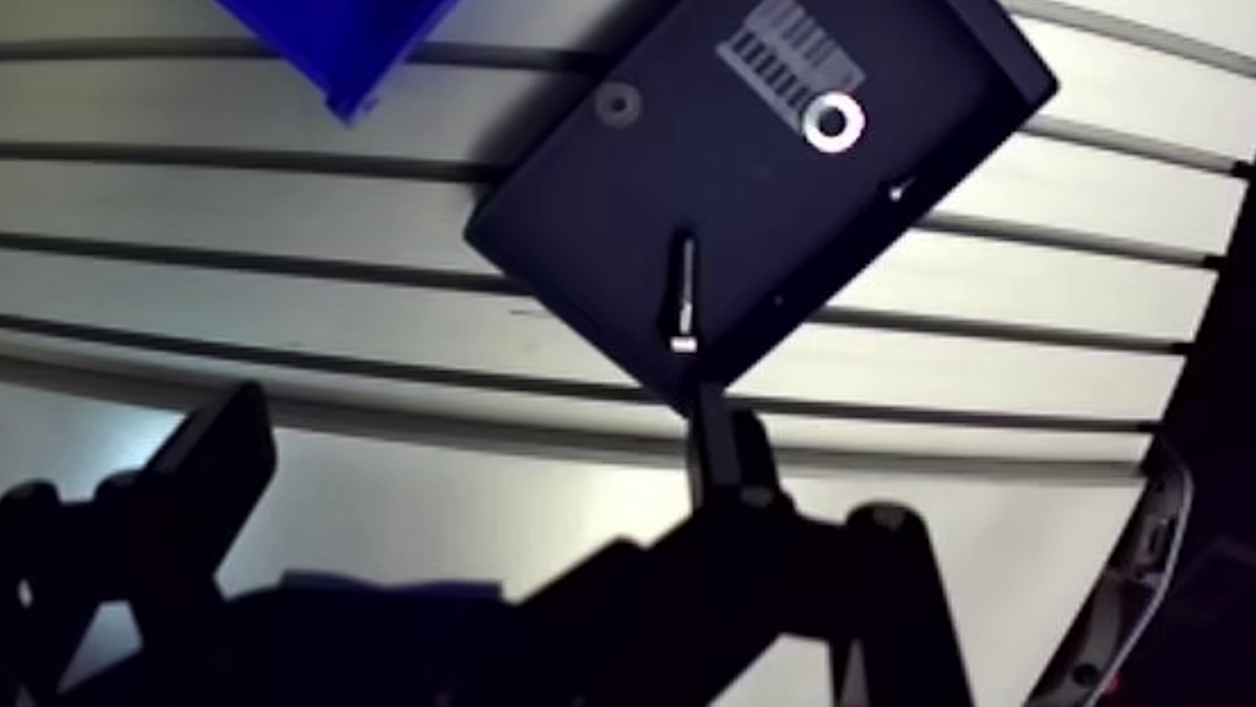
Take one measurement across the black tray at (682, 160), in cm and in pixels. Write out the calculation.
True size ~ 12.5 cm
Opposite edges: (652, 31), (877, 256)
Size in the image = sqrt((877 - 652)**2 + (256 - 31)**2) = 318 px
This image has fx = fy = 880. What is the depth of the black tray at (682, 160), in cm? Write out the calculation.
Depth = focal length * true size / size in the image = 880 * 12.5 / 318 = 34.6 cm
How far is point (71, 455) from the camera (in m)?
0.41
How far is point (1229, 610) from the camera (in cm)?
187.4
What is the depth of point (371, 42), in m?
0.32
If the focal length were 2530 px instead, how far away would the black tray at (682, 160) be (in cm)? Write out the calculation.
Depth = focal length * true size / size in the image = 2530 * 12.5 / 318 = 99.4 cm
